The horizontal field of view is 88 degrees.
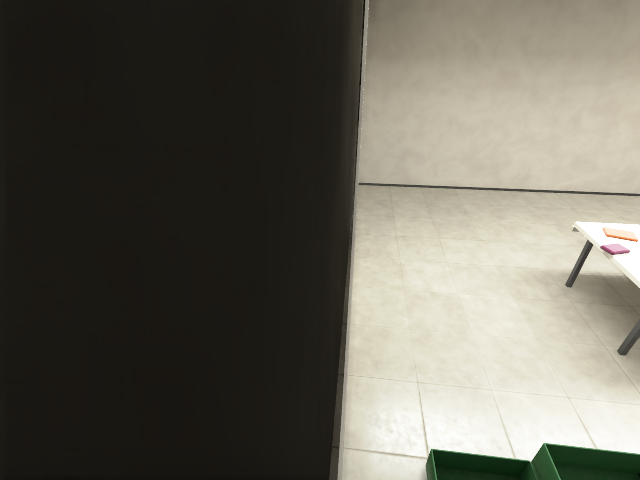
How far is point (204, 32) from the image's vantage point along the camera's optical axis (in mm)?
164

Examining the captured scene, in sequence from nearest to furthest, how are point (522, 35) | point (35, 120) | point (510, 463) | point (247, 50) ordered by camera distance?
point (35, 120) < point (247, 50) < point (510, 463) < point (522, 35)

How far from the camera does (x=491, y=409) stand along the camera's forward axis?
8.569 ft

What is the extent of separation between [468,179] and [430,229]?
197.0 cm

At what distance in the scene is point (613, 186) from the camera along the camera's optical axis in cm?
600.3

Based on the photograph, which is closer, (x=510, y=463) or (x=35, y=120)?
(x=35, y=120)

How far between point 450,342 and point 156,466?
11.238ft

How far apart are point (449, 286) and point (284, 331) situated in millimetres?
3822

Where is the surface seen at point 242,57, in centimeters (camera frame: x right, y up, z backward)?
(-5.1, 12.0, -21.7)

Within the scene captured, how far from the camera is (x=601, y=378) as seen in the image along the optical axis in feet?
9.308

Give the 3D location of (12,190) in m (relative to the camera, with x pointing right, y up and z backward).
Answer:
(-0.072, 0.012, -0.077)

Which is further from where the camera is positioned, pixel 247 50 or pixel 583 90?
pixel 583 90

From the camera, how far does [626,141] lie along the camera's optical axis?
5587mm

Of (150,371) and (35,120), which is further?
(150,371)

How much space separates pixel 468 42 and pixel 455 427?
210.25 inches

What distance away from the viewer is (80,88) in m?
0.094

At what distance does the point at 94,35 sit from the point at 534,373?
360.6 centimetres

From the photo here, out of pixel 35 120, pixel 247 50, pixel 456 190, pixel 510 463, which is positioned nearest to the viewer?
pixel 35 120

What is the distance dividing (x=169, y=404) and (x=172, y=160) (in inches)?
4.34

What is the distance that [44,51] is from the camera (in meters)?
0.083

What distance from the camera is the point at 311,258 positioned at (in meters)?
0.628

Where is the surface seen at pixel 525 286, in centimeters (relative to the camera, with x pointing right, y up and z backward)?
(240.0, -54.3, -386.2)

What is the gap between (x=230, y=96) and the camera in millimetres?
201
